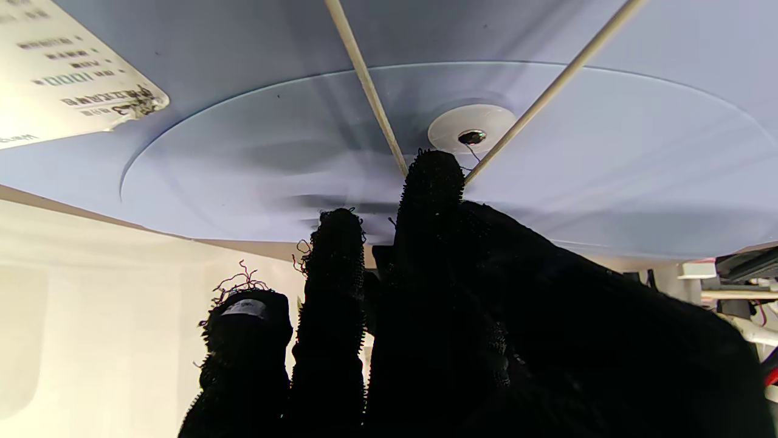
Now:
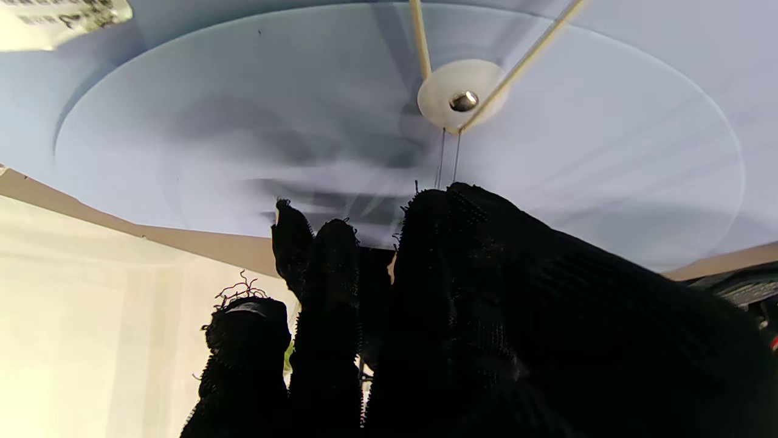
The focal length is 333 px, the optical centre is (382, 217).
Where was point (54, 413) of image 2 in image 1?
[134, 398]
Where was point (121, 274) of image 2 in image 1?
[176, 274]
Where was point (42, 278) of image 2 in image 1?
[112, 283]
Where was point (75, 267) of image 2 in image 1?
[138, 271]
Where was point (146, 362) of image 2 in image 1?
[204, 350]
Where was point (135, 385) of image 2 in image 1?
[197, 371]
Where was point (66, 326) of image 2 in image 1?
[136, 323]
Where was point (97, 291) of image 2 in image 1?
[158, 290]
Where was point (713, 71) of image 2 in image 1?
[716, 108]
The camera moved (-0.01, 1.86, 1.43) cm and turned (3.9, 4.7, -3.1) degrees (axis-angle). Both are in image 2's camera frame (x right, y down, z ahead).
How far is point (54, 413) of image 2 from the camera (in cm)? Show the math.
In image 1: (134, 398)
Lens distortion: too large to triangulate
Depth by eye ≈ 29.8 cm
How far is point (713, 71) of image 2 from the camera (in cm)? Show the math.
In image 1: (716, 108)
Lens distortion: too large to triangulate
Depth by eye ≈ 8.2 cm
